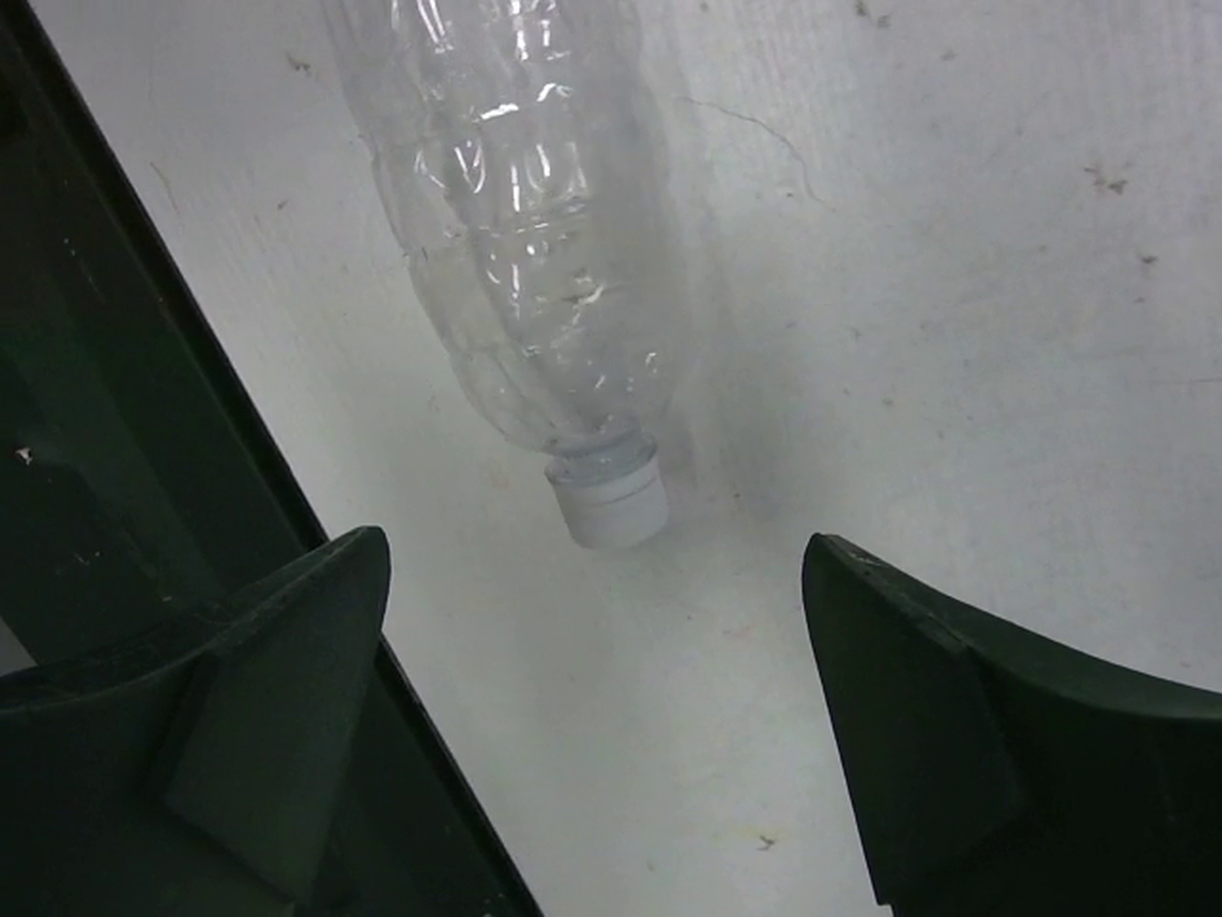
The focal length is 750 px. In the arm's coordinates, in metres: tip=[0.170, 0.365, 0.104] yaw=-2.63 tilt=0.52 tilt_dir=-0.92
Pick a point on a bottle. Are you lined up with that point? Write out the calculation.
Bottle: at (506, 119)
Spot straight below the gripper: (613, 443)
Offset right in the image: about -0.034 m
Offset up in the image: about 0.085 m
Image right, in the arm's axes = (cos(yaw), sin(yaw)) = (cos(-2.63), sin(-2.63)) = (-0.872, -0.490)
Image up, in the arm's axes = (-sin(yaw), cos(yaw)) = (0.490, -0.872)
Move = offset right * image right + offset up * image up = -0.034 * (-0.872, -0.490) + 0.085 * (0.490, -0.872) = (0.071, -0.057) m
Goal = tip + move = (0.170, 0.365) + (0.071, -0.057) = (0.241, 0.308) m
Distance to move = sqrt(0.071^2 + (-0.057)^2) = 0.091 m
Lined up (within 0.02 m)? 0.091 >= 0.02, so no
